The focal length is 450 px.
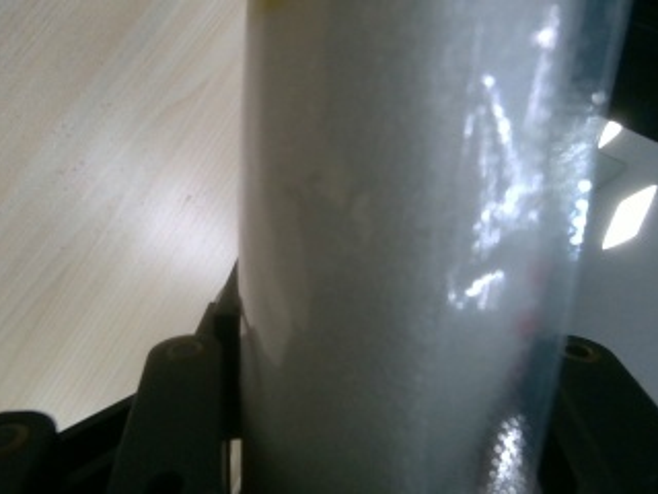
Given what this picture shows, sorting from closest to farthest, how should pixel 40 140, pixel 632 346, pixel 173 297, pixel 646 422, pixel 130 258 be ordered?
1. pixel 646 422
2. pixel 40 140
3. pixel 130 258
4. pixel 173 297
5. pixel 632 346

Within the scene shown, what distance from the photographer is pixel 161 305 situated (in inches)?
15.73

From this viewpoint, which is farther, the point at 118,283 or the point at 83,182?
the point at 118,283

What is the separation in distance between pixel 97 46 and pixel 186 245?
0.211 meters

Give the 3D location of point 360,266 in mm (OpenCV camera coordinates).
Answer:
(4, 3, 60)

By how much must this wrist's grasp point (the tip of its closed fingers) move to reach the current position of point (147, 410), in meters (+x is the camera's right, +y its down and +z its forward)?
(-0.030, 0.017, -0.050)

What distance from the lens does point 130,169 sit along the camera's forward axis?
0.866ft

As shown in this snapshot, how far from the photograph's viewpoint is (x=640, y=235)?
2530 mm

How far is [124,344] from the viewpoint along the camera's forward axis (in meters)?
0.369

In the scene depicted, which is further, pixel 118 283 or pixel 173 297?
pixel 173 297

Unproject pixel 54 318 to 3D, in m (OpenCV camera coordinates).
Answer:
(-0.167, 0.043, 0.263)

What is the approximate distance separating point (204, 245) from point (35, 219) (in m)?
0.214

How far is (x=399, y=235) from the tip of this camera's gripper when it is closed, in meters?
0.054

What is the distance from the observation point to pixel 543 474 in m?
0.066

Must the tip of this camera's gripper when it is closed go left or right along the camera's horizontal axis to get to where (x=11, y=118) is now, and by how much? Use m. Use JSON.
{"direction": "left", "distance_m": 0.133}

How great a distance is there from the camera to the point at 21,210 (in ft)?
0.661

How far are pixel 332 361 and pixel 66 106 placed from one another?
0.196m

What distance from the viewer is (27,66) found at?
0.560 ft

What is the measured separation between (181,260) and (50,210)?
0.587ft

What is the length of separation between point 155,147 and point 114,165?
3.4cm

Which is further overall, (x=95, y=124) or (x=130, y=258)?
(x=130, y=258)

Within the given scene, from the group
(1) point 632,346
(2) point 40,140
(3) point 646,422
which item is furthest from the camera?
(1) point 632,346

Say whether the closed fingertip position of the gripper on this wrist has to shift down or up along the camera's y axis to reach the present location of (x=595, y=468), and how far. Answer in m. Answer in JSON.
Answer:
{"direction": "down", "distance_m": 0.021}

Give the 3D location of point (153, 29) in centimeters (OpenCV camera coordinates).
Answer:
(-9.1, -11.2, 22.5)

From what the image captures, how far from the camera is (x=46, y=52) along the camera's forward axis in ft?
0.574

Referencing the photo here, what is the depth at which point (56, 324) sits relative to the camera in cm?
26.9

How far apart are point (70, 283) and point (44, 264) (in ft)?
0.105
